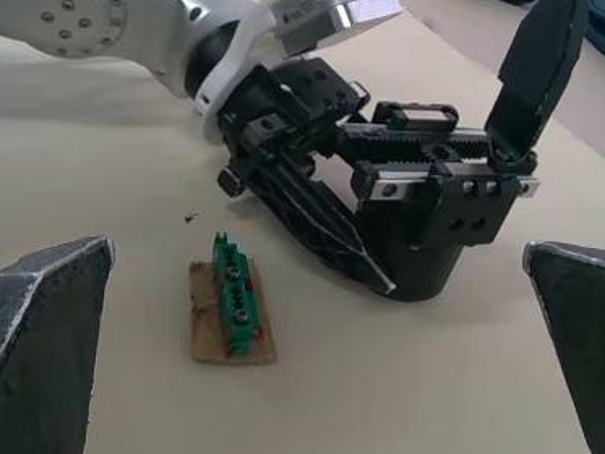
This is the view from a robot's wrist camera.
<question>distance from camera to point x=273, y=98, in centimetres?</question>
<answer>25.8 cm.</answer>
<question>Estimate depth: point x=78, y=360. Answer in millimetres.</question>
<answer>About 86 mm.</answer>
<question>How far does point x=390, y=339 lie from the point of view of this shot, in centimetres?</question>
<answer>Point x=390, y=339 sits about 25.1 cm away.</answer>
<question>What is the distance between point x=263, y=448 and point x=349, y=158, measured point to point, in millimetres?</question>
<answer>About 108 mm, straight-line.</answer>
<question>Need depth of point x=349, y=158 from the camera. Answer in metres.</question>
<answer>About 0.245 m from the camera.</answer>
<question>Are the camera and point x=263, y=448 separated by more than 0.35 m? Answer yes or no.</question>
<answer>No</answer>
